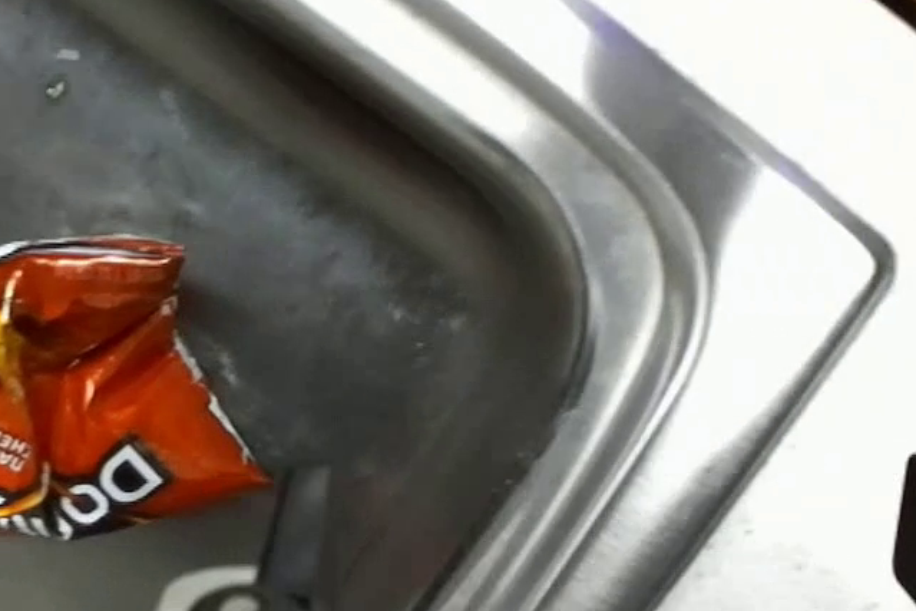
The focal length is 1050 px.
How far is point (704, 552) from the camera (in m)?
0.281
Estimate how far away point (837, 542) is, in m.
0.280
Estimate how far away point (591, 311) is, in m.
0.274
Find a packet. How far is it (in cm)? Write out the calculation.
Pixel: (83, 438)
Endpoints: (9, 244), (79, 536)
Apparent size = √((79 − 9)² + (536 − 244)²) = 300 px
Physical size ≈ 10.5 cm
Depth = focal length × physical size ÷ apparent size = 1050 × 10.5 ÷ 300 = 36.8 cm
